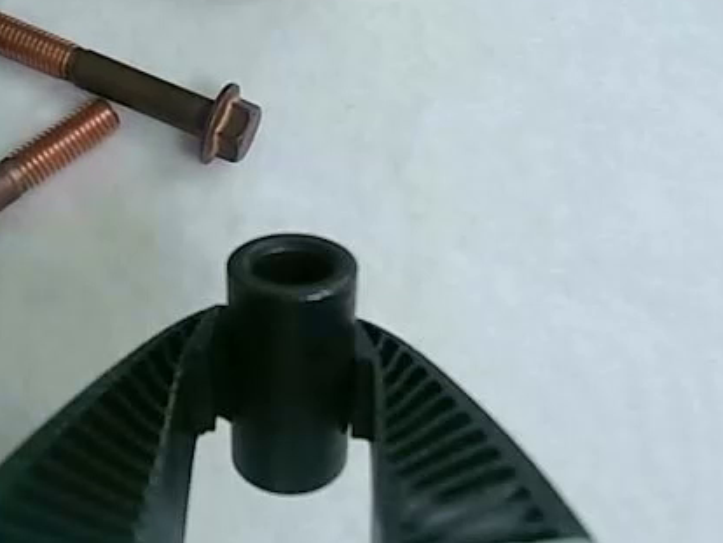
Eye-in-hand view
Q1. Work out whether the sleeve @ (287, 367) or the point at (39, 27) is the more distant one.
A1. the point at (39, 27)

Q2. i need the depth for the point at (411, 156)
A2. ~20.8 cm

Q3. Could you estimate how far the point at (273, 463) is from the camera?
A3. ~13.2 cm

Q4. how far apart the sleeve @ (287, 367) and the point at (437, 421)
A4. ~2.6 cm

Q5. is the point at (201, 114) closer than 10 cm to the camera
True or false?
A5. false

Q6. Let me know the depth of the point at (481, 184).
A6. ~21.1 cm

